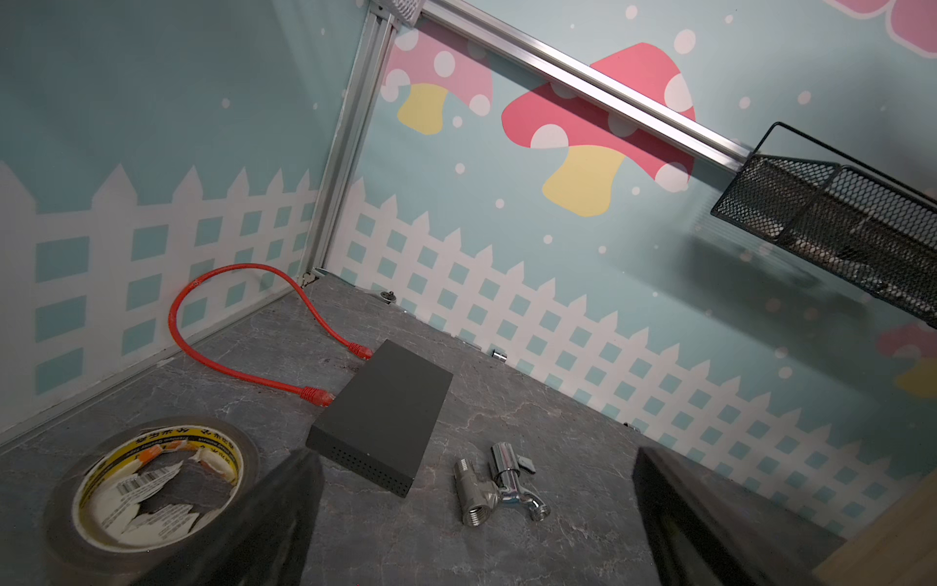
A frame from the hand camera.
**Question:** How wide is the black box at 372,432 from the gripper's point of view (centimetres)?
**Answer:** 9.8 centimetres

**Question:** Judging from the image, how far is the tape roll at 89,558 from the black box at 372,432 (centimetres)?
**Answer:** 17.0 centimetres

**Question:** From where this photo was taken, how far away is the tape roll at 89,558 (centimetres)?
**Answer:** 17.3 centimetres

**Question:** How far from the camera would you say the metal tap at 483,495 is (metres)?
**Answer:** 0.303 metres

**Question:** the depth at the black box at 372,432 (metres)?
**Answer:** 0.302 metres

